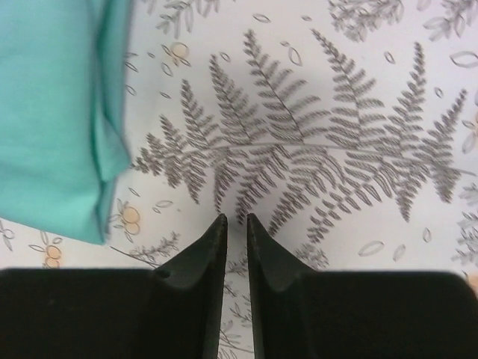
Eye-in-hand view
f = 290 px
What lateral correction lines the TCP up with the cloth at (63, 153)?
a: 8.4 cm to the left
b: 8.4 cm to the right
a
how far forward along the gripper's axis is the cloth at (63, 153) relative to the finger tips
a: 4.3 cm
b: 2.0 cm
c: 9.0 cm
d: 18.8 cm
b
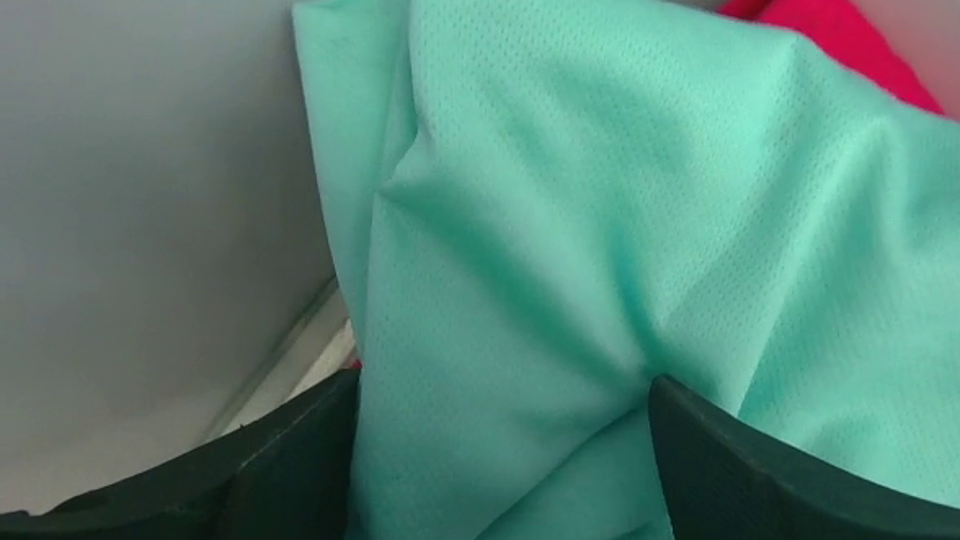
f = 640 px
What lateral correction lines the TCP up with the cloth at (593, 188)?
1.8 cm to the right
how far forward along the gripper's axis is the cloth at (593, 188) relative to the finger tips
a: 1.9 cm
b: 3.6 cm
a
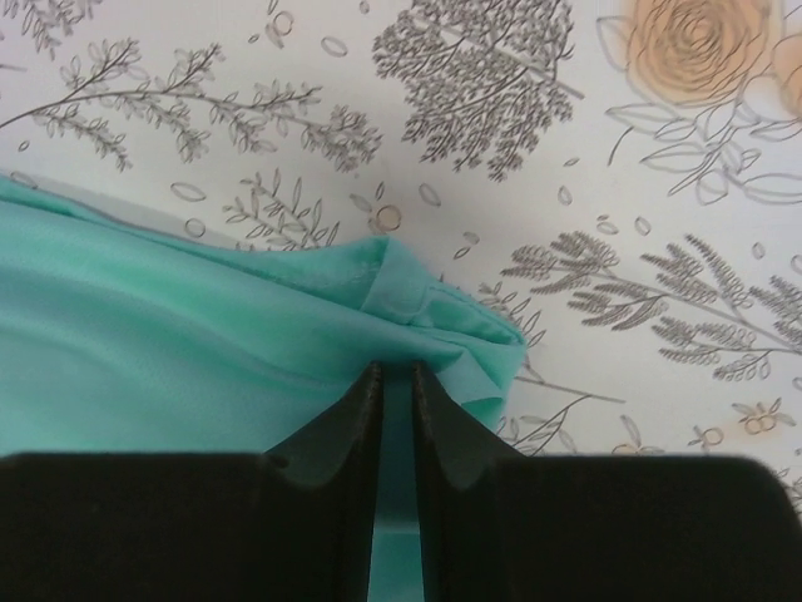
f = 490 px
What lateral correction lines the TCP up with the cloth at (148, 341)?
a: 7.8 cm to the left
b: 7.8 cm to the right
a
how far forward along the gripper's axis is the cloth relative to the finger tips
0.9 cm
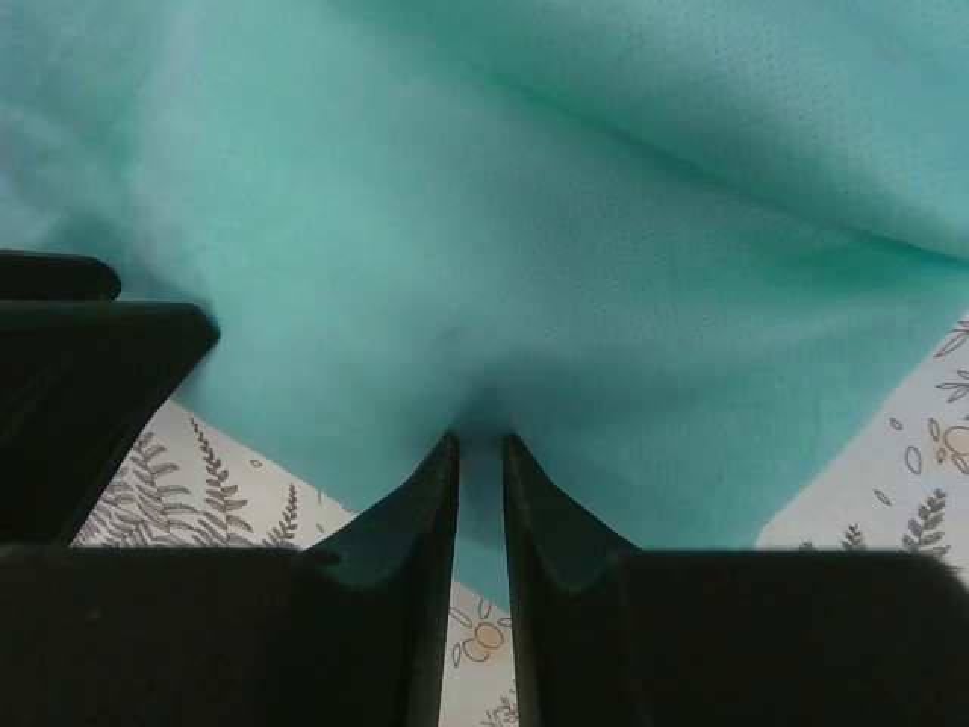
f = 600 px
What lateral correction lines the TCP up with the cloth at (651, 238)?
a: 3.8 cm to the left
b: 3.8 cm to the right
b
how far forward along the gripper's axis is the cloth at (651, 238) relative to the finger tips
2.5 cm
